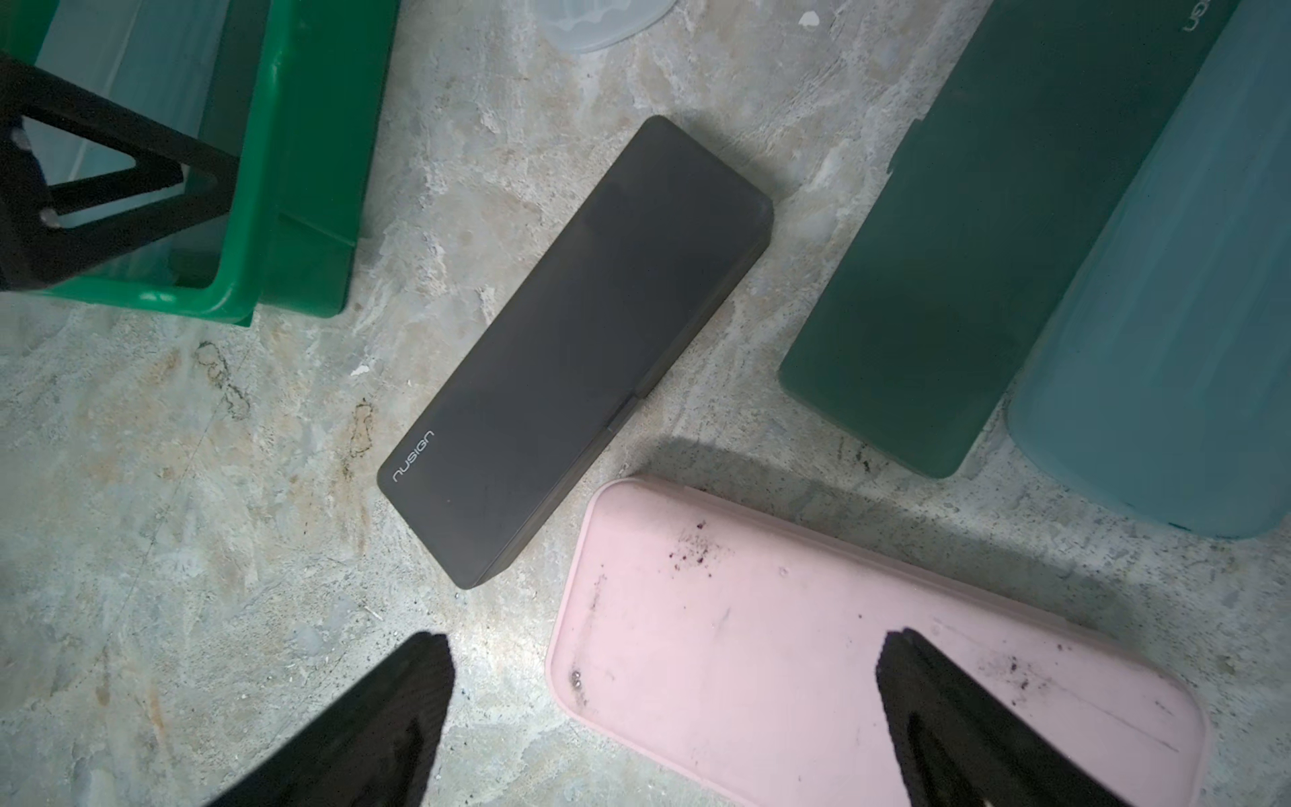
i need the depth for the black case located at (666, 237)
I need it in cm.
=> 19 centimeters
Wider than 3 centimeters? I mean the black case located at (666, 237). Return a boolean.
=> True
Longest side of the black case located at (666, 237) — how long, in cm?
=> 19 centimeters
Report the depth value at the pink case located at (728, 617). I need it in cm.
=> 16 centimeters
